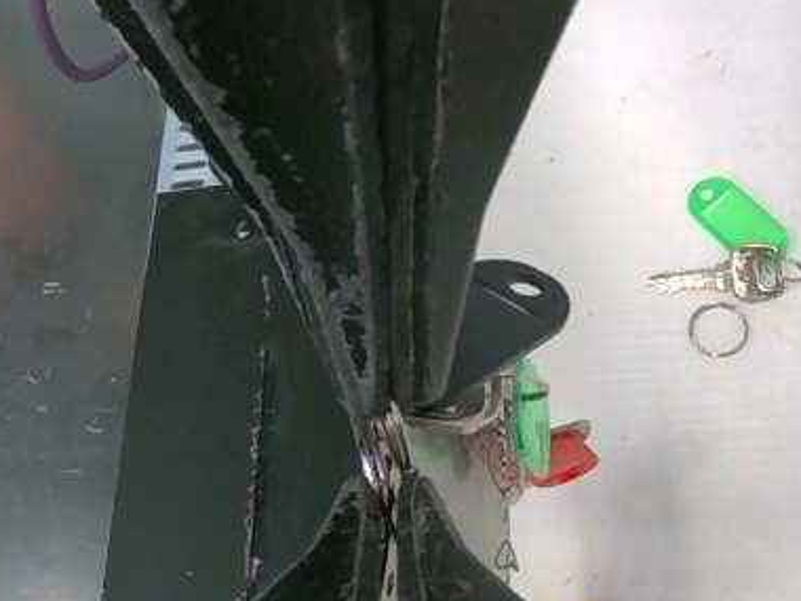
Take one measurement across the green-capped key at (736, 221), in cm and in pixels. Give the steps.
True size ~ 3.8 cm
Endpoints: (695, 185), (761, 243)
Size in the image = sqrt((761 - 695)**2 + (243 - 185)**2) = 88 px
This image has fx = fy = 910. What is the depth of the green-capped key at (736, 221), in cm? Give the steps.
Depth = focal length * true size / size in the image = 910 * 3.8 / 88 = 39.3 cm
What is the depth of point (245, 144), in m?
0.078
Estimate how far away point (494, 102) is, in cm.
8.4
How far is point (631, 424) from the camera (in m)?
0.367
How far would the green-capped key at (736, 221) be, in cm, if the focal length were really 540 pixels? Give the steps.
Depth = focal length * true size / size in the image = 540 * 3.8 / 88 = 23.3 cm
